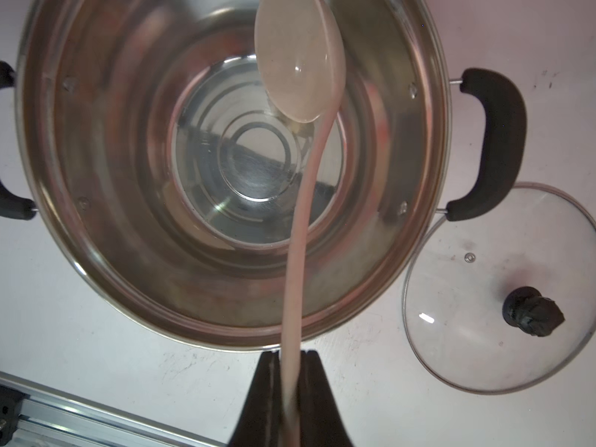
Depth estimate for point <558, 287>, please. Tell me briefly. 30.7 cm or so.
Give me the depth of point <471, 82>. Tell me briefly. 15.1 cm from the camera.
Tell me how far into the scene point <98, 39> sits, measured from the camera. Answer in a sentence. I'd estimate 17.7 cm.
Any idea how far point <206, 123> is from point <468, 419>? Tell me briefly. 47.9 cm
